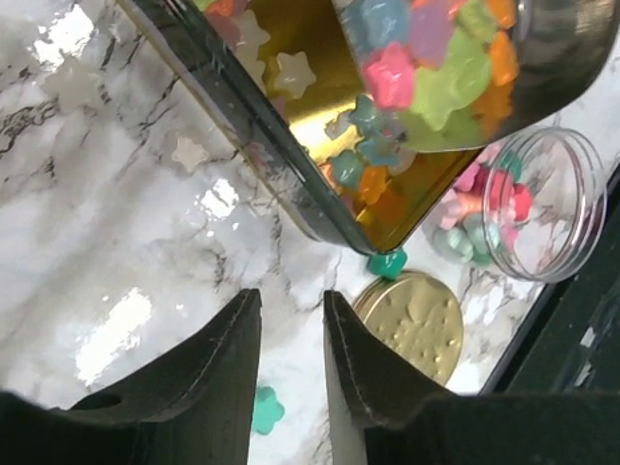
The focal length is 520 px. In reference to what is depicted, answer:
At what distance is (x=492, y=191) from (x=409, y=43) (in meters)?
0.150

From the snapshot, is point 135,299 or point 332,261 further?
point 332,261

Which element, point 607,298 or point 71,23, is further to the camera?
point 607,298

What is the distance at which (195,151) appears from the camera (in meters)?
0.235

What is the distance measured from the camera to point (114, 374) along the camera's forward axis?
228 mm

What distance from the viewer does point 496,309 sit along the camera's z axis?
0.351 meters

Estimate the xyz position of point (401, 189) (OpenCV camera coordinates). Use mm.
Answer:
(46, -22, 264)

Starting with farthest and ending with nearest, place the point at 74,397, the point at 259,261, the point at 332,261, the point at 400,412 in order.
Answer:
the point at 332,261 > the point at 259,261 > the point at 74,397 > the point at 400,412

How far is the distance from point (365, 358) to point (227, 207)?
0.163 meters

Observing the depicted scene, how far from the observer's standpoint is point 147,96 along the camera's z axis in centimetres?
22.1

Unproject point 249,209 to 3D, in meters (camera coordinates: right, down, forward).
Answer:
(-0.029, -0.011, 0.251)

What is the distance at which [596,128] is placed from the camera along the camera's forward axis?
0.385m

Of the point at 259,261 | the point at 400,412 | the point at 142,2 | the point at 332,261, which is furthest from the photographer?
the point at 332,261

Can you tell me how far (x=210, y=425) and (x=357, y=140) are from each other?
20.4 cm

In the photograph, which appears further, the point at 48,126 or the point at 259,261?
the point at 259,261

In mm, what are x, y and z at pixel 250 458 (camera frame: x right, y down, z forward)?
(-31, 116, 267)

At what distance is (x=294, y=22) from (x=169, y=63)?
61mm

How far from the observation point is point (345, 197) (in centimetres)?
26.5

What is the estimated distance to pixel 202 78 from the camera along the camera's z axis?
20.9 centimetres

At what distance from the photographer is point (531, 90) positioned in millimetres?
211

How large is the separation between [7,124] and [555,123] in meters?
0.331

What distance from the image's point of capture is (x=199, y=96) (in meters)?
0.227

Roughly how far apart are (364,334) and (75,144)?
158 mm
